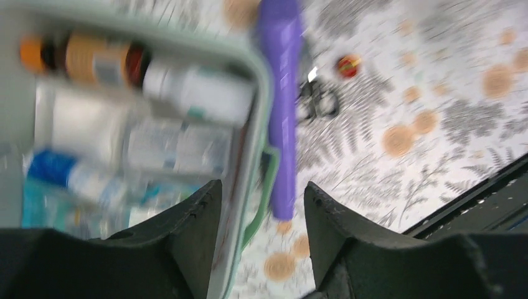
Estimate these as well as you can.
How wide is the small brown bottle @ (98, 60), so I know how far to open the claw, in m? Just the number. 0.042
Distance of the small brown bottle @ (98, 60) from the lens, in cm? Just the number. 23.2
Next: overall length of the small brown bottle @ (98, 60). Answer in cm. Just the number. 11.5
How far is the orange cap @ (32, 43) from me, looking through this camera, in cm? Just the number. 24.0
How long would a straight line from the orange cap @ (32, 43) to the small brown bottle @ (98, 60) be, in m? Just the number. 0.068
